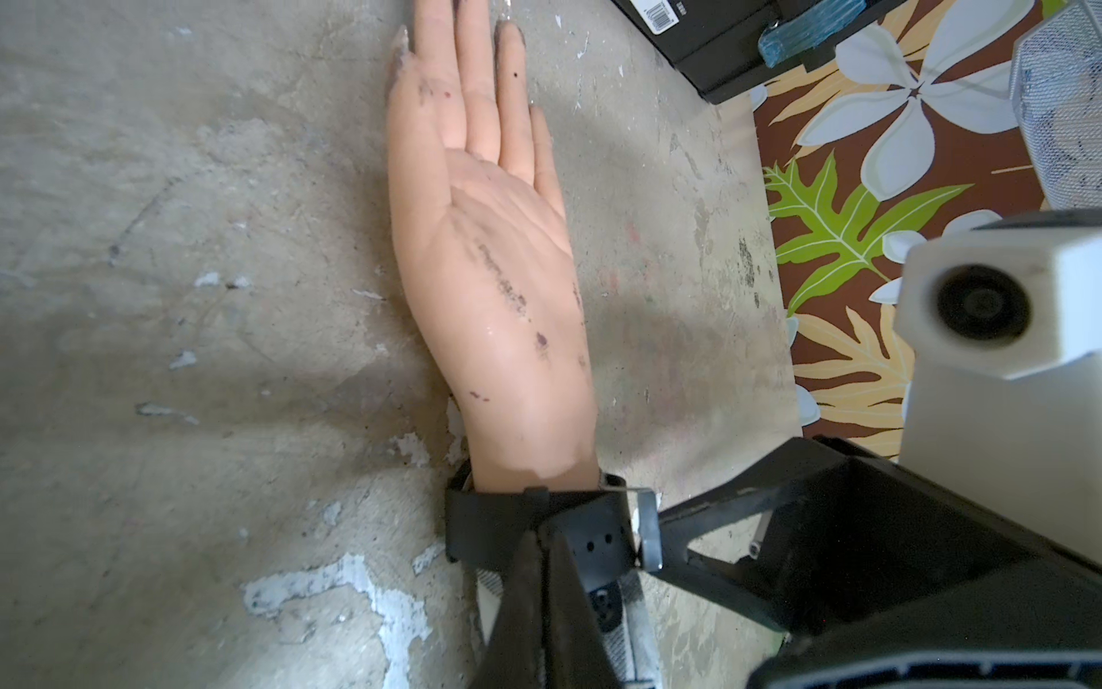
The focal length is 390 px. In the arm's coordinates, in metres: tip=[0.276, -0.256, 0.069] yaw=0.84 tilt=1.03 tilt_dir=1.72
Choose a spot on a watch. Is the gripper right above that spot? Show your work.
Watch: pixel (493, 527)
Spot straight below the gripper: (472, 537)
Gap right in the picture ~ 0.004 m
Gap up in the picture ~ 0.003 m
Picture right, in the arm's axes = (cos(yaw), sin(yaw)) = (cos(0.84), sin(0.84)) = (0.667, 0.745)
Picture up, in the arm's axes = (-sin(yaw), cos(yaw)) = (-0.745, 0.667)
Move = gap right * picture right + gap up * picture up = 0.004 * (0.667, 0.745) + 0.003 * (-0.745, 0.667) = (0.000, 0.005) m
Target = tip + move = (0.276, -0.256) + (0.000, 0.005) = (0.276, -0.251) m
Distance to move = sqrt(0.000**2 + 0.005**2) = 0.005 m
Lined up (within 0.02 m)? 0.005 < 0.02, so yes
